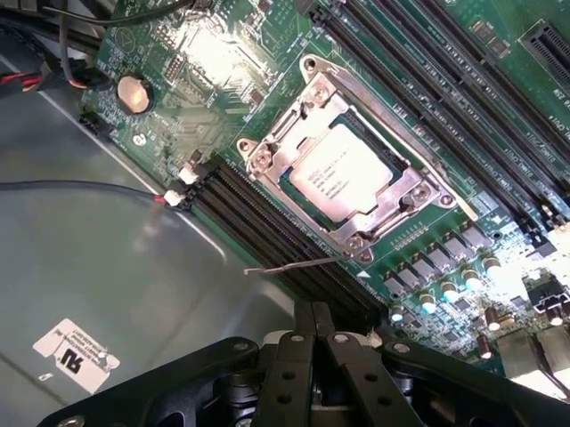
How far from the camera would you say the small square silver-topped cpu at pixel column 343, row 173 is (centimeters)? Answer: Approximately 18.0 cm
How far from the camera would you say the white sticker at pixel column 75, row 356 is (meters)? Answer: Approximately 0.144 m
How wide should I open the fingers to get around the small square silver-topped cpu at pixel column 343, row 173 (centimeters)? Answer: Approximately 4.5 cm
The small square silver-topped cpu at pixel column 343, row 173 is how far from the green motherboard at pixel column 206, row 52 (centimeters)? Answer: Approximately 9.5 cm
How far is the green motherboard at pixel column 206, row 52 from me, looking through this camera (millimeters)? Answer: Approximately 180 mm
